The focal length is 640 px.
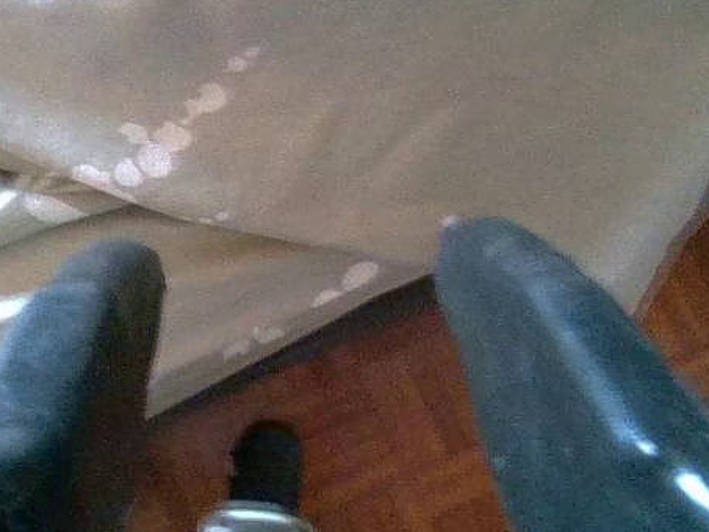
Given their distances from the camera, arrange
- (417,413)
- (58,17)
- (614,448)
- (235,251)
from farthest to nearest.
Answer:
(417,413)
(235,251)
(58,17)
(614,448)

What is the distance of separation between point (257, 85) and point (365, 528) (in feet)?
2.03

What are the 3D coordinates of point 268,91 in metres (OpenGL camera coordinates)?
(-0.025, 0.050, -0.181)

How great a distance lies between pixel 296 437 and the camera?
678mm

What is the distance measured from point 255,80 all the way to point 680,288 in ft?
2.27

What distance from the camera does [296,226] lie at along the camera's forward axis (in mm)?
210

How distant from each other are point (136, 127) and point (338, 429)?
57.1 cm

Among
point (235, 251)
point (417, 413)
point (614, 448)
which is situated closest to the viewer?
point (614, 448)

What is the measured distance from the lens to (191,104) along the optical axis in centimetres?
18.1

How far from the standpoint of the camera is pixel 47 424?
5.5 cm

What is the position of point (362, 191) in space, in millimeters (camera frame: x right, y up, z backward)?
(2, 24, -208)

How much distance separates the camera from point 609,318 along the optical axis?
69mm

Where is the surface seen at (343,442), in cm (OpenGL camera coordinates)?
(-1.3, -20.0, -70.6)

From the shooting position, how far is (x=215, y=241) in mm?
218

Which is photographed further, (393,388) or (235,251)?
(393,388)

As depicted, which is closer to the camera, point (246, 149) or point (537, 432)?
point (537, 432)

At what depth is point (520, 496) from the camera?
0.243 feet

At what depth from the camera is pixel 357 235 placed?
21.8cm

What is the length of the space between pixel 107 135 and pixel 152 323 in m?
0.12

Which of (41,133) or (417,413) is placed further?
(417,413)

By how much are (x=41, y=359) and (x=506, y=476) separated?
5.5 cm

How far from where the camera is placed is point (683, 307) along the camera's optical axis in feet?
2.43
